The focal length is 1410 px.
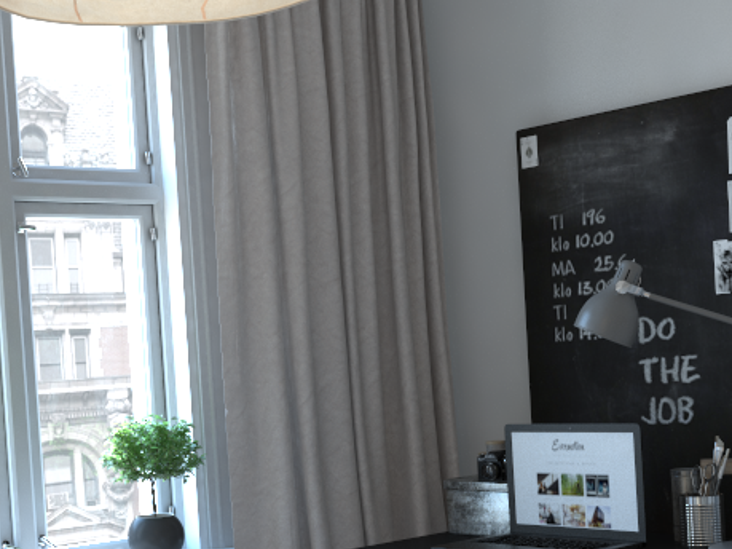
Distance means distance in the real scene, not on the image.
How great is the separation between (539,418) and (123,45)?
1.62 m

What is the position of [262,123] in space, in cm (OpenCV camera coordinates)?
(-29, -41, 394)

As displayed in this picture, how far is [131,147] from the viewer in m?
4.09

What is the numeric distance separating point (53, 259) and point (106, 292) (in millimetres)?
189

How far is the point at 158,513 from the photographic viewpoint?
4023mm

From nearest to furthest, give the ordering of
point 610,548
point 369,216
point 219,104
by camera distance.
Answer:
point 610,548, point 219,104, point 369,216

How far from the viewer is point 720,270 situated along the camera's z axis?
3.71 metres

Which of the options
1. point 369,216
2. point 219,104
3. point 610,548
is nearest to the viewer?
point 610,548

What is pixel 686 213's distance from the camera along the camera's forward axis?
149 inches

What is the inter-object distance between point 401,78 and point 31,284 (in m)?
1.31

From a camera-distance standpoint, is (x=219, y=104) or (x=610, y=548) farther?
(x=219, y=104)

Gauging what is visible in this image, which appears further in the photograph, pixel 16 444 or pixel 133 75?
pixel 133 75

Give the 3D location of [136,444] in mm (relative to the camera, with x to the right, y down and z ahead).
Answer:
(-622, 459, 3783)

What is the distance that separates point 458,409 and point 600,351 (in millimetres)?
637

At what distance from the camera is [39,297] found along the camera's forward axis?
384cm

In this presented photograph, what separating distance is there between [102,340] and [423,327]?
97cm

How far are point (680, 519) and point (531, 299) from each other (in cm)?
91

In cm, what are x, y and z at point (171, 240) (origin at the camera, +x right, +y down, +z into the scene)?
(-56, -10, 406)

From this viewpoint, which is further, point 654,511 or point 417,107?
point 417,107

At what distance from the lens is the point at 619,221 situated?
3945 millimetres

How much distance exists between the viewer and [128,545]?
3.94m

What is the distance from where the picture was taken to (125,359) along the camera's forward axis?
402 centimetres

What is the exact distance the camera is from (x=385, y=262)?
14.1 ft
